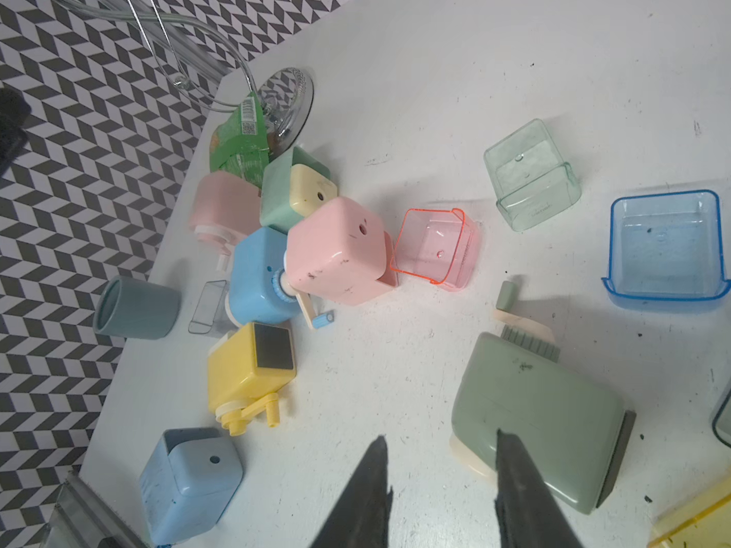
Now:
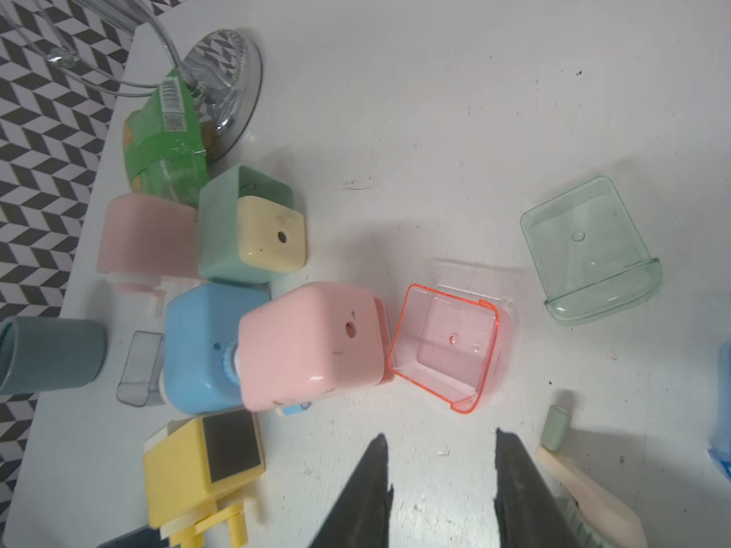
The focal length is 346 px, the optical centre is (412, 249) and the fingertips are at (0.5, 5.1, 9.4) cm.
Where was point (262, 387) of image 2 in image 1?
[300, 267]
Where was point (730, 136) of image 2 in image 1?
[627, 89]
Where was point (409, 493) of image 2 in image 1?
[403, 369]
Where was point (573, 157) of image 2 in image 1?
[522, 115]
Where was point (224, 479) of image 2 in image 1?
[266, 369]
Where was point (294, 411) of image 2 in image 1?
[321, 324]
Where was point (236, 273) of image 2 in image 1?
[286, 219]
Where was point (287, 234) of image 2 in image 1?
[324, 195]
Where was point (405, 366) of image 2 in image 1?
[403, 268]
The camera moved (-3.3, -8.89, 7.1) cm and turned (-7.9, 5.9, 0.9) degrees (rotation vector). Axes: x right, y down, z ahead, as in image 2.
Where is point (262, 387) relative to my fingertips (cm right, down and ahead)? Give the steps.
Same point in image 1: (300, 267)
Lens distortion: small
Without the rotation = (300, 267) rotated by (7.9, -5.9, -0.9) degrees = (259, 221)
Parallax in y = 221 - 387 = -166 px
Pixels from centre = 221 - 249 = -28 px
Depth = (focal length * move down - pixels from centre * move ahead) / parallax = (346 * (-8.89) - (-28) * 7.1) / (-166) = (-3075.94 - (-198.8)) / (-166) = -2877.14 / (-166) = 17.3 cm
Right of the camera ≈ -7.6 cm
Down from the camera ≈ 6.5 cm
From the fingertips = (right, down, depth) - fingertips = (-7.6, 6.5, 17.3) - (0.5, 5.1, 9.4) = (-8.1, 1.4, 7.9) cm
Between the fingers? no
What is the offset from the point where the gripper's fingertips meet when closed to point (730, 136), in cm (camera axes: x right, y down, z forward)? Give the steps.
Same point in image 1: (627, 89)
Lens distortion: small
Without the rotation = (627, 89) rotated by (7.9, -5.9, -0.9) degrees = (591, 35)
Parallax in x = 591 - 730 = -139 px
Pixels from centre = 591 - 412 = 179 px
Depth = (focal length * move right - pixels from centre * move ahead) / parallax = (346 * (-3.3) - 179 * 7.1) / (-139) = (-1141.8 - 1270.9) / (-139) = -2412.7 / (-139) = 17.4 cm
Right of the camera ≈ 16.0 cm
Down from the camera ≈ -5.3 cm
From the fingertips = (right, down, depth) - fingertips = (16.0, -5.3, 17.4) - (0.5, 5.1, 9.4) = (15.5, -10.4, 8.0) cm
Between the fingers? no
